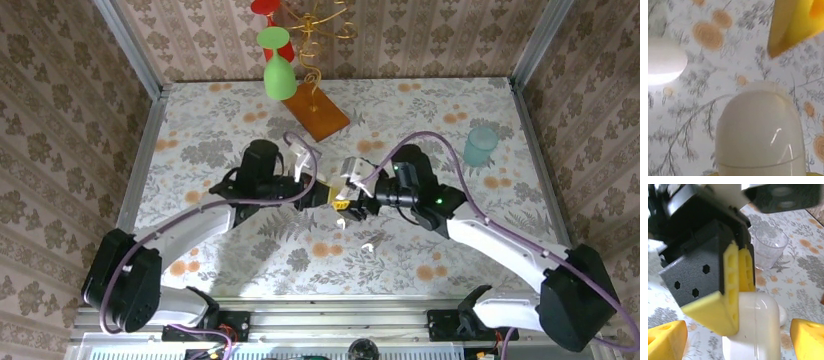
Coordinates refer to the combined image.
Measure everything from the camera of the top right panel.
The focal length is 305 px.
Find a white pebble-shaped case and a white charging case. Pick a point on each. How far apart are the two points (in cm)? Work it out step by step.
White pebble-shaped case: at (654, 61), depth ~ 26.8 cm
White charging case: at (761, 166), depth ~ 6.4 cm
Difference across the image ~ 10.4 cm
Depth difference = 26.8 - 6.4 = 20.4 cm
Total distance = sqrt(difference across the image**2 + depth difference**2) = sqrt(10.4**2 + 20.4**2) = 22.9 cm
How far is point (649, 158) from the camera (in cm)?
25.0
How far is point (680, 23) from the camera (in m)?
0.34
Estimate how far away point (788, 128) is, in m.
0.07
